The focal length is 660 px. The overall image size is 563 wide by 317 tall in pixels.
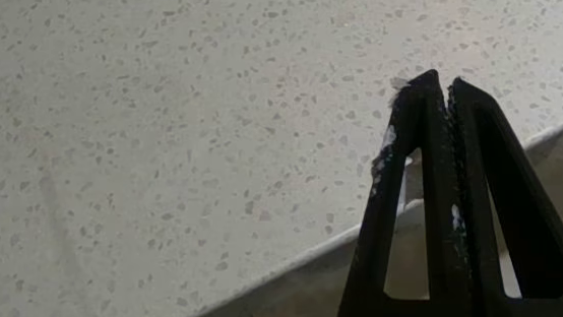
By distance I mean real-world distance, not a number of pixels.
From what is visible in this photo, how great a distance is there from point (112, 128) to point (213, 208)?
0.059 metres

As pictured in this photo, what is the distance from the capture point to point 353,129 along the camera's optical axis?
27.3 cm

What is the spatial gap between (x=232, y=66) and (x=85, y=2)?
7.9 centimetres

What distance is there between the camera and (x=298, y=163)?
27.2cm

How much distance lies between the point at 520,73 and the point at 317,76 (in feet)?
0.287

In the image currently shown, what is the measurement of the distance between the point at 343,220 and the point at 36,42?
16.3 centimetres

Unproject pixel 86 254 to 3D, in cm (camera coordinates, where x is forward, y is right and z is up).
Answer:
(27.1, -7.3, -3.7)

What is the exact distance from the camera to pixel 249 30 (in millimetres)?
300

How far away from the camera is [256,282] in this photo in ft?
0.841

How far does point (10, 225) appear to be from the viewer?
28.1 centimetres

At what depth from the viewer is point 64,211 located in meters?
0.279

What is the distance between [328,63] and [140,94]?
0.082 meters

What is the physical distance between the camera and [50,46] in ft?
1.023

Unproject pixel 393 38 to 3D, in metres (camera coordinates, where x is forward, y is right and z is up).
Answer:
(0.287, 0.050, 0.053)

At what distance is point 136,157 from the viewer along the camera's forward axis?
284 mm

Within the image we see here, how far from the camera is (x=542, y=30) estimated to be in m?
0.277

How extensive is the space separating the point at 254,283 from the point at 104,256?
60 millimetres

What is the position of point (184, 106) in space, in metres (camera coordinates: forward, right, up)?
(0.290, -0.040, 0.022)
